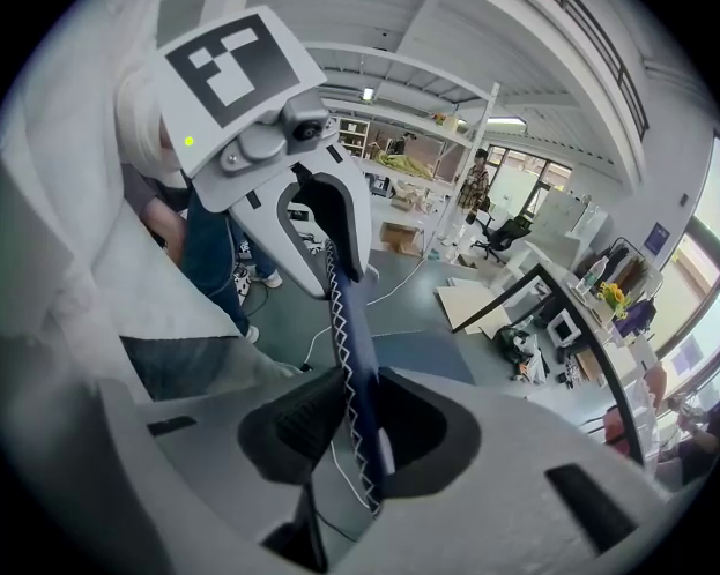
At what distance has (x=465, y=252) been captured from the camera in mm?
2870

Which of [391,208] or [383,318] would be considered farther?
[391,208]

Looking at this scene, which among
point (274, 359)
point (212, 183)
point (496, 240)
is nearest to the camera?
point (212, 183)

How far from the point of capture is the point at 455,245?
2.960 meters

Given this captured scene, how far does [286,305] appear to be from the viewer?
107.1cm

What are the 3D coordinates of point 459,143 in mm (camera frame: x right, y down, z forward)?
(795, -1144, 1031)

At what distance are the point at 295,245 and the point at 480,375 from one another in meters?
1.367

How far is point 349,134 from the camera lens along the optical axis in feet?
14.497

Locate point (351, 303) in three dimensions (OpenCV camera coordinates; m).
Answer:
(-0.006, 0.012, 0.129)

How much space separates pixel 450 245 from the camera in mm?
2898

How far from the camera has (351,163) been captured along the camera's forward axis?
0.378ft

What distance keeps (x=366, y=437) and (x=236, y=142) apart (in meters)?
0.187

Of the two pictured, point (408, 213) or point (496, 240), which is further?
point (496, 240)

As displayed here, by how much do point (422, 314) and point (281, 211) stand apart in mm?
1289

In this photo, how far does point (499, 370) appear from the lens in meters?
1.012

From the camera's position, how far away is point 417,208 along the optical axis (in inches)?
69.26

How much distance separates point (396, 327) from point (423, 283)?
0.581 metres

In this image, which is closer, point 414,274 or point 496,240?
point 414,274

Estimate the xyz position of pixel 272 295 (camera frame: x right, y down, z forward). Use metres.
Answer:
(-0.591, 0.053, 1.101)

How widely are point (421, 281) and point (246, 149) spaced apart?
1.590m

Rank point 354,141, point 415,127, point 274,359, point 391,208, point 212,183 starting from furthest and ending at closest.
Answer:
point 354,141
point 391,208
point 415,127
point 274,359
point 212,183

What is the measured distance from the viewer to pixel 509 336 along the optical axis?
1.095 meters

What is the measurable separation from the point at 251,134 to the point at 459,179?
1670 millimetres
